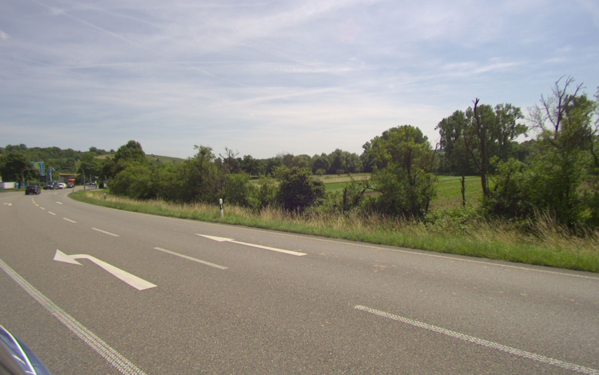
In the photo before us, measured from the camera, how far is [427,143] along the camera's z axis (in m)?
17.8

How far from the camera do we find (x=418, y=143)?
50.5 feet

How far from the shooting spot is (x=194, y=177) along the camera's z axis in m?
31.8

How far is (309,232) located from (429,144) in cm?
1039

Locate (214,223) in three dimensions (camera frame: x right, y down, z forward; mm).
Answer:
(-3574, 1462, 14125)

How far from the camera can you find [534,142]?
1221cm

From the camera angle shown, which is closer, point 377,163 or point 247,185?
point 377,163

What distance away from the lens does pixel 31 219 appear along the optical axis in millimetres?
16690

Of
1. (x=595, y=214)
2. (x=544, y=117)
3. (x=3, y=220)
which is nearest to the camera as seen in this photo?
(x=595, y=214)

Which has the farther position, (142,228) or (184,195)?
(184,195)

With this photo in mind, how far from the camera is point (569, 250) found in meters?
6.98

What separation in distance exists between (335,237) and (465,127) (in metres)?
11.6

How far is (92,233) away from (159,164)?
117ft

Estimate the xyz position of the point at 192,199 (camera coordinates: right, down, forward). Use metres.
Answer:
(-10.13, 1.12, 31.63)

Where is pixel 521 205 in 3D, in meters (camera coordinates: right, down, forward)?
(8.75, 0.70, 13.64)

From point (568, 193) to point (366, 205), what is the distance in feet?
28.8

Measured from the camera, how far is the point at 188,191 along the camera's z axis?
33.3 m

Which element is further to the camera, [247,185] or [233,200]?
[233,200]

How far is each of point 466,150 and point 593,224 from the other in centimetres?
622

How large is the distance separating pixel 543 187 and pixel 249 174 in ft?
58.1

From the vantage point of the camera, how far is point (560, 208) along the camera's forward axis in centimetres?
1274

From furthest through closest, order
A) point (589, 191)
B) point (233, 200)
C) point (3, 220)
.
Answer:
point (233, 200), point (3, 220), point (589, 191)

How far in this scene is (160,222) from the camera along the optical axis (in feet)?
48.6
